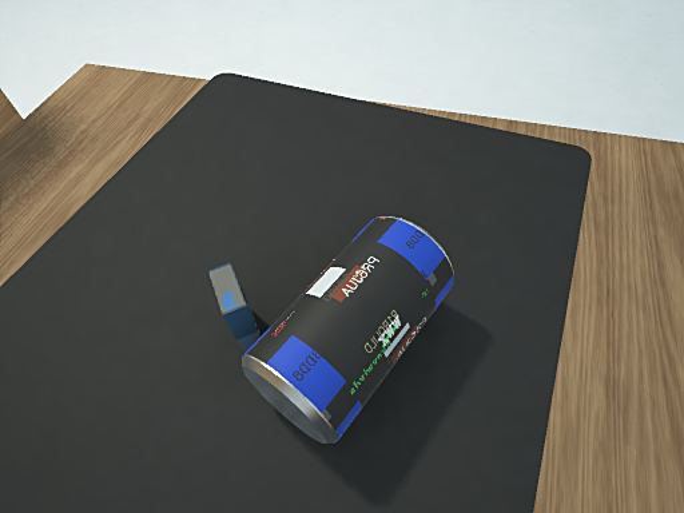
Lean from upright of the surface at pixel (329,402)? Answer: 42°
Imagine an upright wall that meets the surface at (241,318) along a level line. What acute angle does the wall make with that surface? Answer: 0°
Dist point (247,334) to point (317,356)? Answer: 70 mm
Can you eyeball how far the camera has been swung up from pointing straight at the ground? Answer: 37°
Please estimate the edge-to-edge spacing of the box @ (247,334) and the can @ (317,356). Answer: 13 mm
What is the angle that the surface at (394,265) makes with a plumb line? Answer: 75°
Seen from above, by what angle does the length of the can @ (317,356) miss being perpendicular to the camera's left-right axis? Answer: 42°
